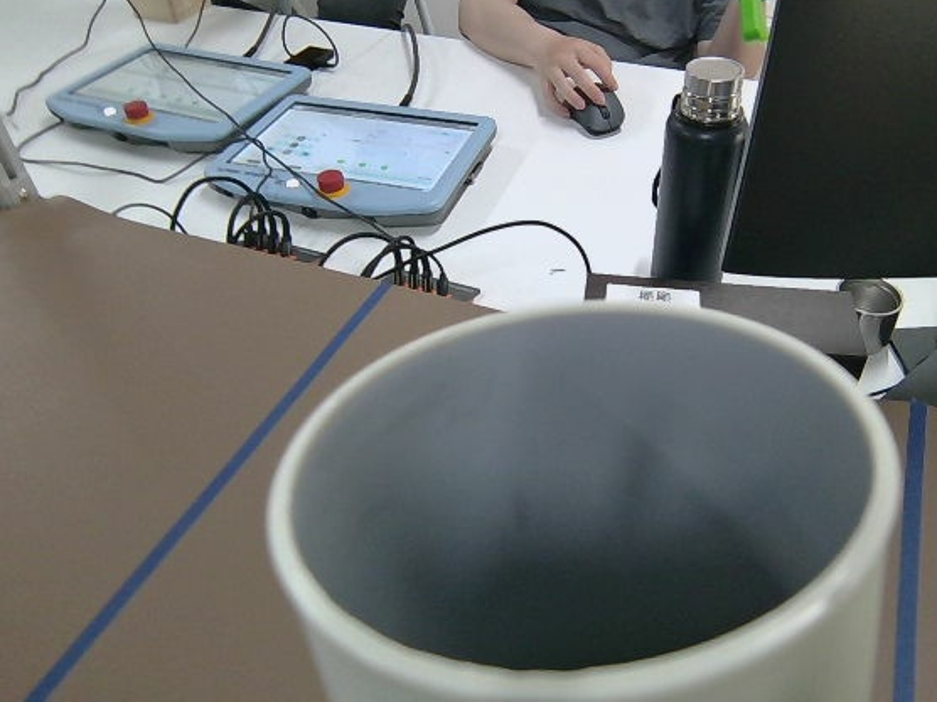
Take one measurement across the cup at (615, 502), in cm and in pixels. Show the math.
Actual span ≈ 8.0 cm
Endpoints: (270, 502), (897, 502)
Apparent span = 897 − 270 = 627 px
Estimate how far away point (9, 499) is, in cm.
47.5
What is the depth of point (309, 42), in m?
1.25
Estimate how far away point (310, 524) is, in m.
0.11
